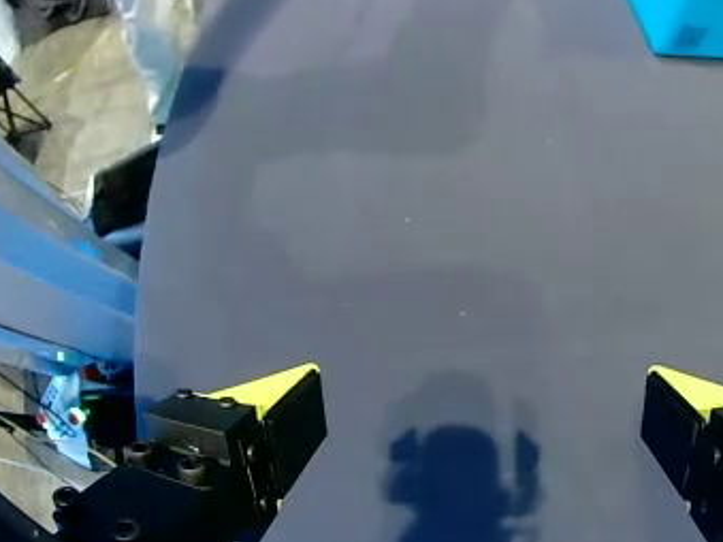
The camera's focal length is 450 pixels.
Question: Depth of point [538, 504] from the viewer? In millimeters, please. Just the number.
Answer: 338

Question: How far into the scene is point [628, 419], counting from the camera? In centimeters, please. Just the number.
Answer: 33.9

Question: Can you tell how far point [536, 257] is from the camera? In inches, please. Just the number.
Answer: 15.7

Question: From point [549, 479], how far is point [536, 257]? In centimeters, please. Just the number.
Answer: 20.9

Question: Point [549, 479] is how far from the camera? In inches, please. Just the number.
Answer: 13.5

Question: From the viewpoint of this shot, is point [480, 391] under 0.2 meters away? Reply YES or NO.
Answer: NO

